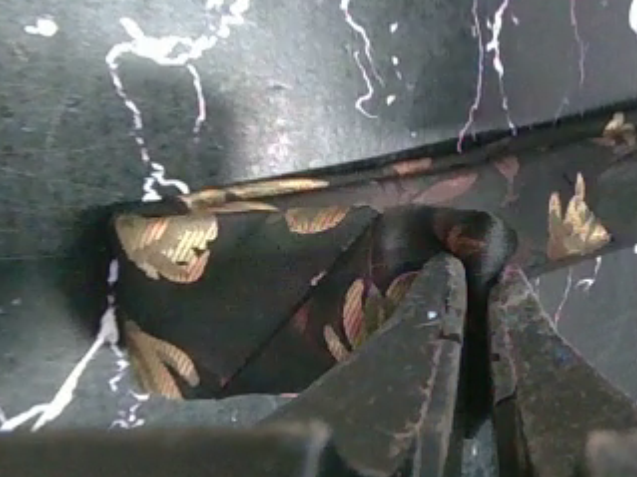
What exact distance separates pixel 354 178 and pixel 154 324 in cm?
5.7

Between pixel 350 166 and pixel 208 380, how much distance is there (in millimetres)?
64

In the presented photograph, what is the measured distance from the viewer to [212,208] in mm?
184

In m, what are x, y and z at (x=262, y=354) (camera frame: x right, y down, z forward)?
(-0.009, 0.020, 0.156)

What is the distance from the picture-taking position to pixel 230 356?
15.8cm

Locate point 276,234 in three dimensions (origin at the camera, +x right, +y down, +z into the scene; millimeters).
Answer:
(-7, -1, 154)

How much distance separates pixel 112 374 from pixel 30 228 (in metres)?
0.04

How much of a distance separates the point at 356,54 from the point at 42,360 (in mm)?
89

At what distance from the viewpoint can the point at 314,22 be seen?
187 millimetres

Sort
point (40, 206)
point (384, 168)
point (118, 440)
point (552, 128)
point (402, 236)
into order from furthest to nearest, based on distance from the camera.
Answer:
point (552, 128), point (384, 168), point (40, 206), point (402, 236), point (118, 440)

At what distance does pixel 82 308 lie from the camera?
0.18m

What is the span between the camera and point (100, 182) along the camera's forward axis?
6.95 inches

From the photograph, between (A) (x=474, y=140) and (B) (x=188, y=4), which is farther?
(A) (x=474, y=140)

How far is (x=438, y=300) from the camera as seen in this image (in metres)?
0.12

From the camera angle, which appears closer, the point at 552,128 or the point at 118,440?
the point at 118,440

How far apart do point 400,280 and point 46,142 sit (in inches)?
2.82

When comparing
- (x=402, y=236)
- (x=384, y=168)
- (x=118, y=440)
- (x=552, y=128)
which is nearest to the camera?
(x=118, y=440)

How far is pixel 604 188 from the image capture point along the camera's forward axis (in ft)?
0.56

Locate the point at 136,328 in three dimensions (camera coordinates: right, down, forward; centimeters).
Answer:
(-3.3, 1.6, 17.3)

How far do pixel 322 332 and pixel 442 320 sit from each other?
0.04 metres

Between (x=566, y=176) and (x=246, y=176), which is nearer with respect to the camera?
(x=246, y=176)

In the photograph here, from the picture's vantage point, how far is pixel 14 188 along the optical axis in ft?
0.56

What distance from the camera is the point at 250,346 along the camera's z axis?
0.16 m
